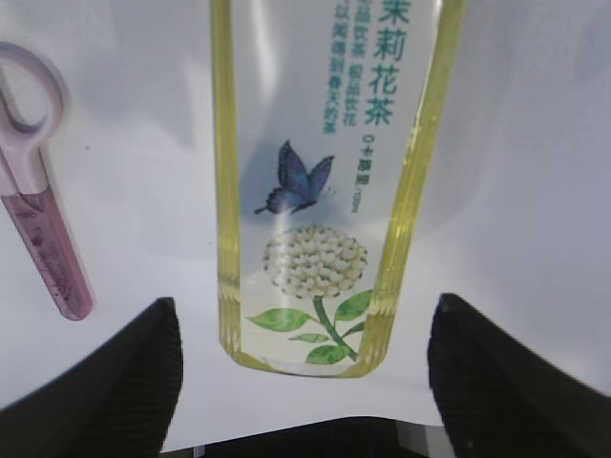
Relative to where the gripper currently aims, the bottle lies 6 mm right and 55 mm up.
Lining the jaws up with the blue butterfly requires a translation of 1 mm left and 29 mm up.
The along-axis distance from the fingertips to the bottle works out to 5 mm.
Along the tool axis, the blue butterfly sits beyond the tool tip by 9 mm.
